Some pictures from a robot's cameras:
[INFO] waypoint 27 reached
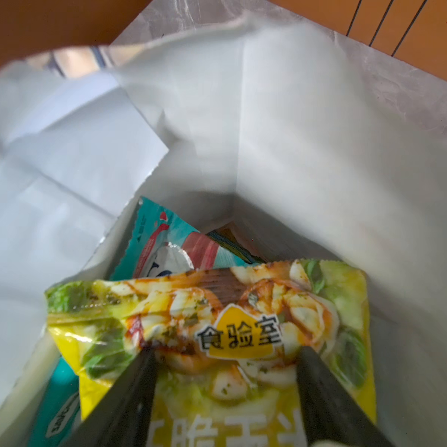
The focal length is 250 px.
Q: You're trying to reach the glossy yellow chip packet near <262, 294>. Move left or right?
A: right
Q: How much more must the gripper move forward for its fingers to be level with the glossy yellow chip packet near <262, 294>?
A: 1.0cm
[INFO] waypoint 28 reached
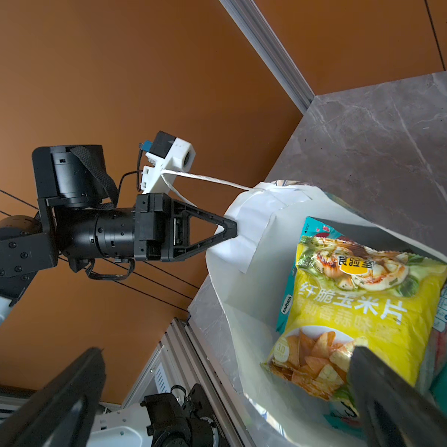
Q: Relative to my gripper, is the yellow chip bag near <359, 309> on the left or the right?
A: right
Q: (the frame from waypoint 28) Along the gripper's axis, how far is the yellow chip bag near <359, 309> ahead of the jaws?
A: 9.8cm
